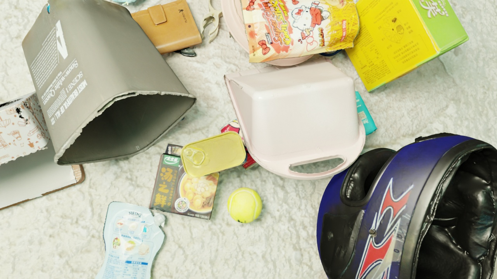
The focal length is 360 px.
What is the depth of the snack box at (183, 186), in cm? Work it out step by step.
Edges: (181, 146), (167, 212)
Physical size ≈ 12.7 cm
Apparent size = √((181 − 167)² + (212 − 146)²) = 67 px
Distance from the camera = focal length × physical size ÷ apparent size = 360 × 12.7 ÷ 67 = 68.2 cm
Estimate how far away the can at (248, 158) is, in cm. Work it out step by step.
Edges: (230, 121), (251, 168)
Physical size ≈ 9.7 cm
Apparent size = √((251 − 230)² + (168 − 121)²) = 51 px
Distance from the camera = focal length × physical size ÷ apparent size = 360 × 9.7 ÷ 51 = 68.5 cm
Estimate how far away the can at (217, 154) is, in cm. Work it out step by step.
Edges: (182, 164), (243, 145)
Physical size ≈ 10.8 cm
Apparent size = √((243 − 182)² + (164 − 145)²) = 64 px
Distance from the camera = focal length × physical size ÷ apparent size = 360 × 10.8 ÷ 64 = 60.8 cm
